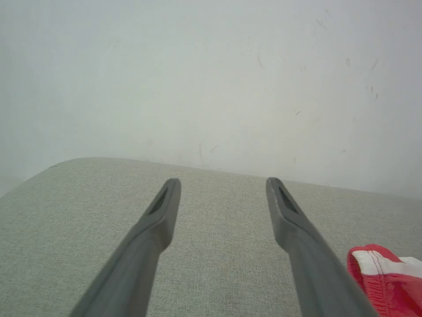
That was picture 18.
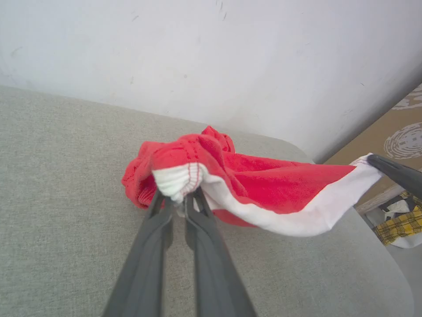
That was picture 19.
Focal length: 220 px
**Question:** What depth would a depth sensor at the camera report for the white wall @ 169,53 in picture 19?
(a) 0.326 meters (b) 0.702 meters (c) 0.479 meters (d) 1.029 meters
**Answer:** c

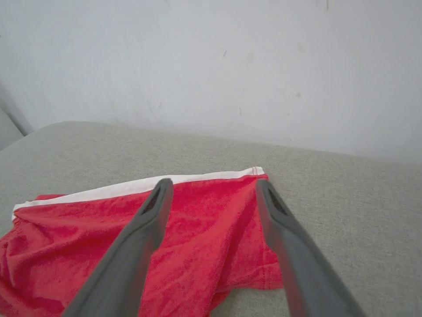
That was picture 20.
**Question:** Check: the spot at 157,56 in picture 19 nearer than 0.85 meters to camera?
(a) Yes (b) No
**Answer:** a

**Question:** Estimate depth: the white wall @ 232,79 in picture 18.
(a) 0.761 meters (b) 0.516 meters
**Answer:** b

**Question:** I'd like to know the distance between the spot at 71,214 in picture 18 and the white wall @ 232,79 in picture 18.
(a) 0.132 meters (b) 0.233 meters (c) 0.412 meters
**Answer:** c

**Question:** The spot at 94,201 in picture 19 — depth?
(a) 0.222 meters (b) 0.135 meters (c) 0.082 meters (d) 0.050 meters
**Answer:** a

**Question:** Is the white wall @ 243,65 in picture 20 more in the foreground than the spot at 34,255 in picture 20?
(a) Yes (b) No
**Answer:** b

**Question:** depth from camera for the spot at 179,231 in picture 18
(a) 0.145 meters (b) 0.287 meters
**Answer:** b

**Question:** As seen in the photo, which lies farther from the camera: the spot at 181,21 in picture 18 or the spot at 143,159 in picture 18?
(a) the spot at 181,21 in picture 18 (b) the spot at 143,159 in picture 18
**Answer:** b

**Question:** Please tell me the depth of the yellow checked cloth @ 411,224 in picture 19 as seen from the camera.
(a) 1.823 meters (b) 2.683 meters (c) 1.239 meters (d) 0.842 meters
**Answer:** c

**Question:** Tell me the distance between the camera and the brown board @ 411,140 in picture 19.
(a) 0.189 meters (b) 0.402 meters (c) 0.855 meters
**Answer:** c

